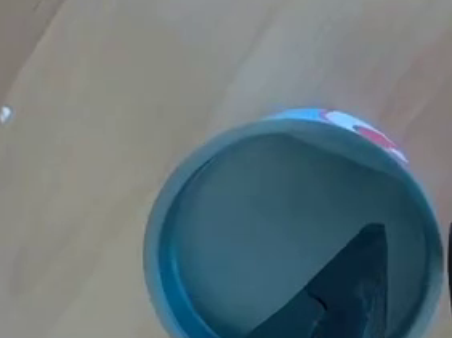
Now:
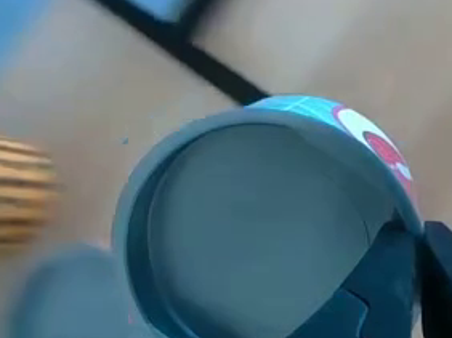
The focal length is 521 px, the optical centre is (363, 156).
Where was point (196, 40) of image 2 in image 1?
out of view
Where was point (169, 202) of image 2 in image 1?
moved
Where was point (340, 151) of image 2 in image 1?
moved
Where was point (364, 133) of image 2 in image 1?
moved
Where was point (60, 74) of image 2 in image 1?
out of view
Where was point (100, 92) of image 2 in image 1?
out of view
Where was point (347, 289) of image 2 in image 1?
on the gripper
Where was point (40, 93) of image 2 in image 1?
out of view
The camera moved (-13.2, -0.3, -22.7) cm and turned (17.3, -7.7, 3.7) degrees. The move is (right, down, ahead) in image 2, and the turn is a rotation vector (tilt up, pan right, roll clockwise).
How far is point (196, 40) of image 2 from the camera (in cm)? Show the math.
Match in image 1: out of view, so can't triangulate
Estimated depth ≈ 42.0 cm
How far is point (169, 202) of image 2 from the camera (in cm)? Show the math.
Match in image 1: it moved, so can't triangulate
Estimated depth ≈ 12.0 cm
